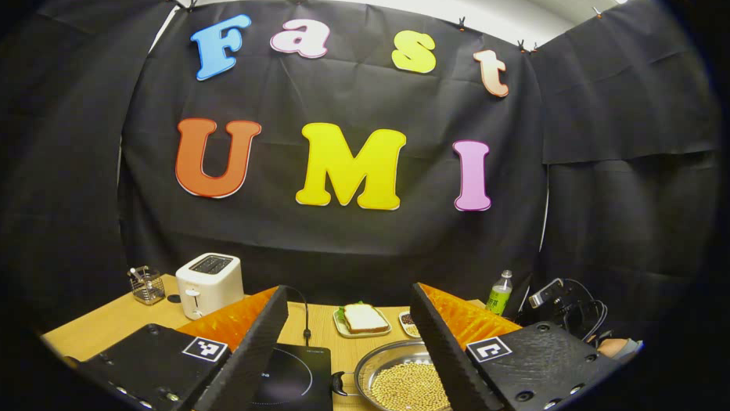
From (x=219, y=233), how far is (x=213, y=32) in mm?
880

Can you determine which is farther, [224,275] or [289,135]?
[289,135]

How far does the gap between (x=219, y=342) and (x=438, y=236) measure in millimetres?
800

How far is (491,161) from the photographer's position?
2.717 feet

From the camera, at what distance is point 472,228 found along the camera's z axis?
82.3cm

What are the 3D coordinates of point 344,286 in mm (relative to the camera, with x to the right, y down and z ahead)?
(-64, 301, 780)

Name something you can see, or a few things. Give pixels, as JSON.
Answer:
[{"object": "cooktop", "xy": [287, 384]}, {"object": "pot", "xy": [406, 384]}]

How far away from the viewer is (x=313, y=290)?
0.763 meters

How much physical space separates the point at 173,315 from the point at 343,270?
0.538m

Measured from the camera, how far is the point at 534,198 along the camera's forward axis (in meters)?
0.864

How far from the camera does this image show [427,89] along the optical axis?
790mm

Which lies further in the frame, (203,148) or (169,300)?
(203,148)

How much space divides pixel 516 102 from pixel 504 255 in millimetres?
721

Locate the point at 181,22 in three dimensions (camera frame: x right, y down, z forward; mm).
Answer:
(-803, -877, 561)

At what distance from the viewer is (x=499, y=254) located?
83.6cm

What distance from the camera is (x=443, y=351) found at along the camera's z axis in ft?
0.282

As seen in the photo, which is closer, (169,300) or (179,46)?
(169,300)

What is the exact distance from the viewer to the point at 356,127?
76.2cm
